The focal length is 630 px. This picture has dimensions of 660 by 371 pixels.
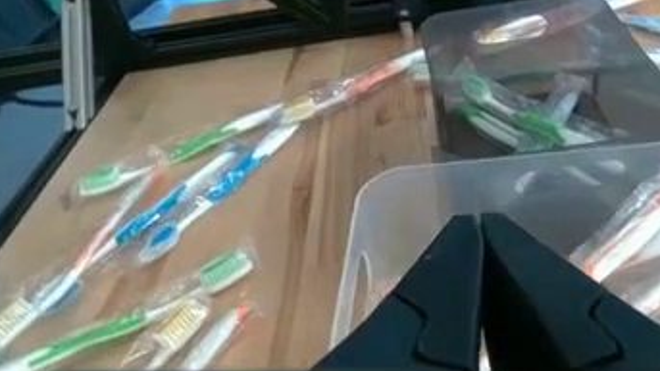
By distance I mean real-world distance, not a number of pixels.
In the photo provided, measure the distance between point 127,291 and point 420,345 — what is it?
0.381 m

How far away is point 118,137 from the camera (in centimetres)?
59.0

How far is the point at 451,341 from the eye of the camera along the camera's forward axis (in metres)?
0.062

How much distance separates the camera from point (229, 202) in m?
0.470

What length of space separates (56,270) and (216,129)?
17.2cm

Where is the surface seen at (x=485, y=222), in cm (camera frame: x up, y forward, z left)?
(-0.6, 9.8, -2.5)

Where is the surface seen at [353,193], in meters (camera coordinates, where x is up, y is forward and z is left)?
(-0.005, 0.446, -0.018)

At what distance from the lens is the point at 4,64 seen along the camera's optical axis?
741 mm

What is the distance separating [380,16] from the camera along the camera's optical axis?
650 mm

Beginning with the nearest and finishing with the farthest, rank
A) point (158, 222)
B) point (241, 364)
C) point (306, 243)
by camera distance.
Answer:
point (241, 364) → point (306, 243) → point (158, 222)

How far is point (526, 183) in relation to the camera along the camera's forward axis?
314 millimetres

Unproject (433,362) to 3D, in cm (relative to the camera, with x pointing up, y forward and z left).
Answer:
(-1.6, 5.9, -1.0)

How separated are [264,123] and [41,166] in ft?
0.631

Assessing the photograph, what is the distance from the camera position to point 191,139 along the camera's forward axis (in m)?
0.551

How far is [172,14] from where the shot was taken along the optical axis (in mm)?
793

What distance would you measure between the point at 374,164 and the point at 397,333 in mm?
405

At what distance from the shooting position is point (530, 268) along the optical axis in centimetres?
7.9

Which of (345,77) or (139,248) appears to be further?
(345,77)

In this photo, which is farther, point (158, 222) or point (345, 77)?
point (345, 77)

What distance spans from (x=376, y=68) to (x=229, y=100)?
140mm

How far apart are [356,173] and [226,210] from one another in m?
0.096

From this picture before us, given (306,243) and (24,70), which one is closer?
(306,243)

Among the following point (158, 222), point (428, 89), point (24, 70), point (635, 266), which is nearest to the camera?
point (635, 266)
